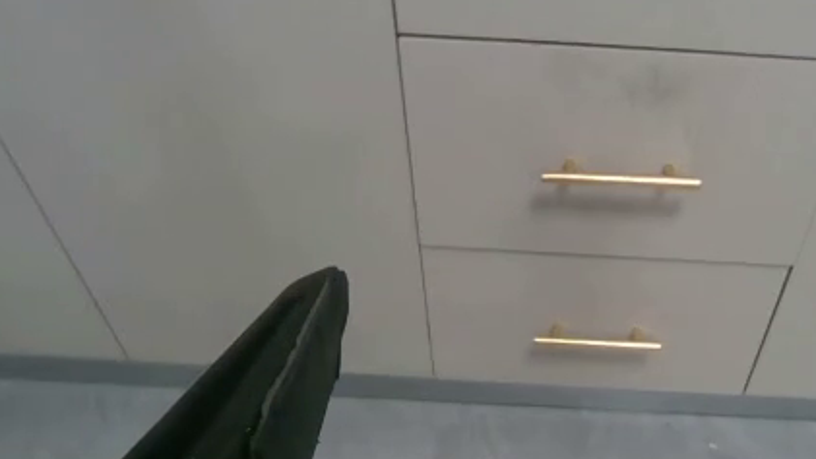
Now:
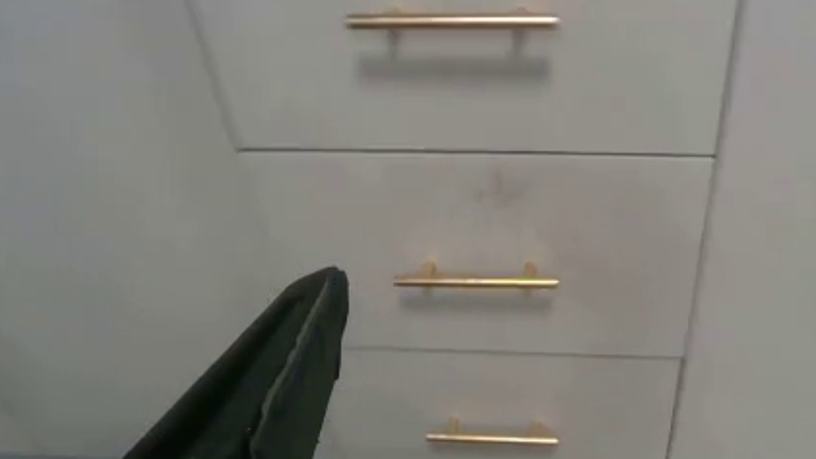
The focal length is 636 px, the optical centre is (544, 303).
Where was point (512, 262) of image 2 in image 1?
[651, 163]
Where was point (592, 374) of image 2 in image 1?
[702, 281]
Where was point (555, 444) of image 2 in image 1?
[655, 350]
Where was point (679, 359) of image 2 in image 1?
[788, 267]
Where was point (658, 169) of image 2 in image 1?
[812, 73]
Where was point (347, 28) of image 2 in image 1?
out of view
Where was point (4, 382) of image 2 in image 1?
[96, 281]
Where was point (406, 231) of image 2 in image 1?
[553, 127]
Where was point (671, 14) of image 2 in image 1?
out of view
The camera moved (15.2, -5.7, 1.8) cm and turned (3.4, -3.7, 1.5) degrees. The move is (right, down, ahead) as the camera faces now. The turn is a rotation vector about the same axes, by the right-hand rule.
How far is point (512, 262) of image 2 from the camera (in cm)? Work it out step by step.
Same point in image 1: (651, 163)
Lens distortion: small
Corrected for the turn = (651, 163) rotated by (-3.4, 3.7, -1.5) degrees = (689, 197)
Shift in x = 689 - 512 = 177 px
Pixels from centre = 689 - 544 = 145 px
Depth = (focal length * move right - pixels from centre * move ahead) / shift = (636 * 15.2 - 145 * 1.8) / 177 = (9667.2 - 261) / 177 = 9406.2 / 177 = 53.1 cm
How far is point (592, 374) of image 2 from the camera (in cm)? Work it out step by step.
Same point in image 1: (702, 281)
Lens distortion: small
Corrected for the turn = (702, 281) rotated by (-3.4, 3.7, -1.5) degrees = (746, 314)
Shift in x = 746 - 592 = 154 px
Pixels from centre = 746 - 544 = 202 px
Depth = (focal length * move right - pixels from centre * move ahead) / shift = (636 * 15.2 - 202 * 1.8) / 154 = (9667.2 - 363.6) / 154 = 9303.6 / 154 = 60.4 cm
